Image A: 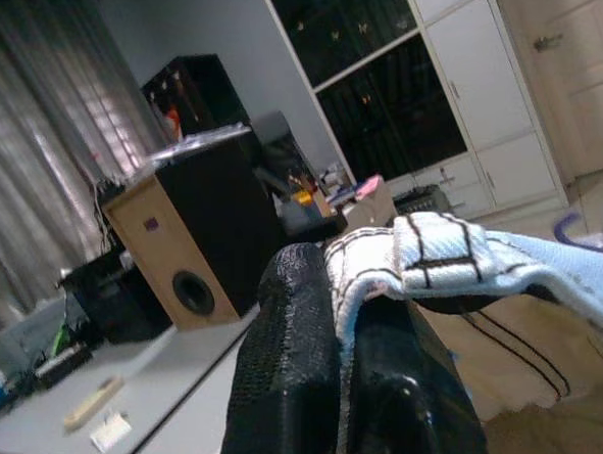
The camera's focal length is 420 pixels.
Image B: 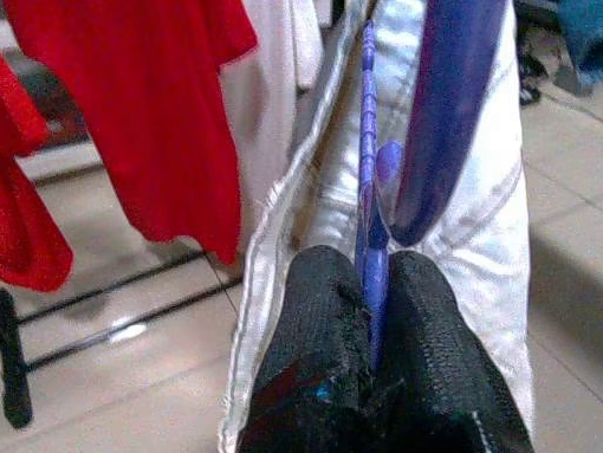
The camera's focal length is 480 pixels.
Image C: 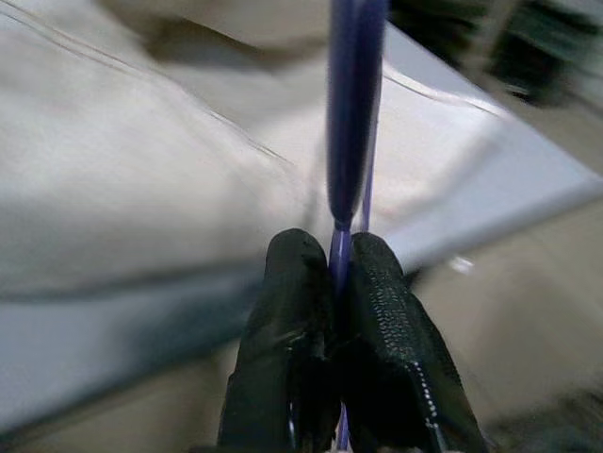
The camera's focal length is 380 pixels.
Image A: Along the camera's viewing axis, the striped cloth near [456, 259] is 64 mm out.
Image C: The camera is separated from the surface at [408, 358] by 57 mm.
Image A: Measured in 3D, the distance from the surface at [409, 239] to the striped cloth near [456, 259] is 8 mm.
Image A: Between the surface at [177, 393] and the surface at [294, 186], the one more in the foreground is the surface at [177, 393].
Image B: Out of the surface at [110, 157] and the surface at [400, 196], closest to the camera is the surface at [400, 196].
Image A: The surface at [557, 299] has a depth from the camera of 70 mm.
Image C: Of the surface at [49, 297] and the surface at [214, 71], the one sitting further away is the surface at [214, 71].
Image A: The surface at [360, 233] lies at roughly 80 mm from the camera.
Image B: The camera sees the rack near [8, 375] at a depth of 930 mm.
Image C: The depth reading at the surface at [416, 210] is 223 mm.
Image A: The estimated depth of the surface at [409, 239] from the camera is 68 mm.
